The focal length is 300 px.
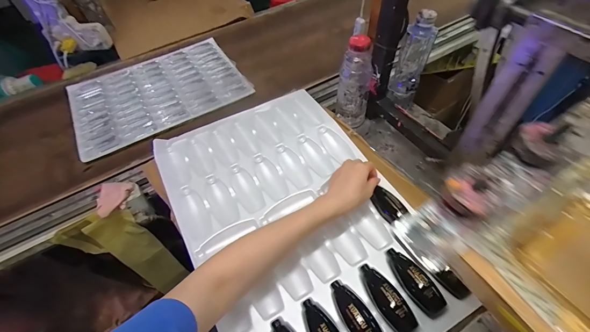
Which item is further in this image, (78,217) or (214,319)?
(78,217)

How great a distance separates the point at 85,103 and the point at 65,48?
0.373m

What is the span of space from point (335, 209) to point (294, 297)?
14.6 cm

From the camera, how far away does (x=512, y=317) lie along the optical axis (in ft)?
0.535

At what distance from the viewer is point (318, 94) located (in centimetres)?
83.3

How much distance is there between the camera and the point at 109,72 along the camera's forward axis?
3.216ft

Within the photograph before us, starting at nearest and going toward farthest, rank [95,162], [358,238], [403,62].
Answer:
1. [358,238]
2. [403,62]
3. [95,162]

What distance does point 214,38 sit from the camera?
3.383 feet

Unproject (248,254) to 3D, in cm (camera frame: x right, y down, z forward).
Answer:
(-6.1, 11.6, 39.1)

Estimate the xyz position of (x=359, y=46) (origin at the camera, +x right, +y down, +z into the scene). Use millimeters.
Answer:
(115, -214, 537)

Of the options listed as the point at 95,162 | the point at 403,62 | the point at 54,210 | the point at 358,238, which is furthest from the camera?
the point at 95,162

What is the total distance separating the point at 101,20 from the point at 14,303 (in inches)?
36.53

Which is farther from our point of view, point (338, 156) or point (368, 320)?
point (338, 156)

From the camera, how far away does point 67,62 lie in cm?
109.3

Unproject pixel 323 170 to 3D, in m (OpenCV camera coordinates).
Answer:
(0.054, 0.008, 0.578)

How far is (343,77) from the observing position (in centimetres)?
59.2

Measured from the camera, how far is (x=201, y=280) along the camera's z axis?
1.168 feet

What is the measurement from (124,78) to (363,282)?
90.7cm

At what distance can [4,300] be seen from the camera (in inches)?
27.77

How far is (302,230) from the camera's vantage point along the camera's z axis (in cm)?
42.7

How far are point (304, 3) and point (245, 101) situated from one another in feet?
1.856

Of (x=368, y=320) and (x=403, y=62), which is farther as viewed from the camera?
(x=403, y=62)

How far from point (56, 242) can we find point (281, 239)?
57.8 cm
